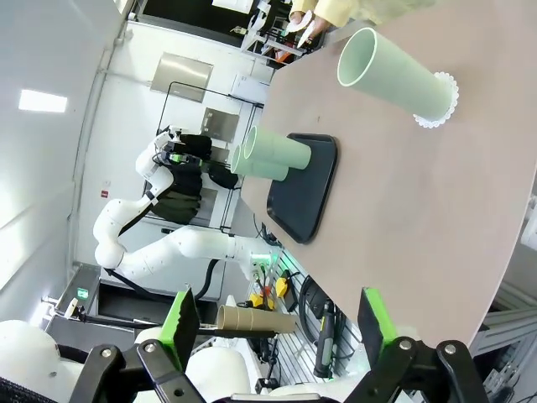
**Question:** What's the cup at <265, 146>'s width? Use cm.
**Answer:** about 7 centimeters

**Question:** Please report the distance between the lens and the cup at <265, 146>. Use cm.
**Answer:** about 72 centimeters

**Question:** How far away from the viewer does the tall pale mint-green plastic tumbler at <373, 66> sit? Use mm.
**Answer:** about 316 millimeters

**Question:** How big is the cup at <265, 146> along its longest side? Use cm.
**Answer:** about 17 centimeters

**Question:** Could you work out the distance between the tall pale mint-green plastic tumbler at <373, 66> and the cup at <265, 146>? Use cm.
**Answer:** about 42 centimeters

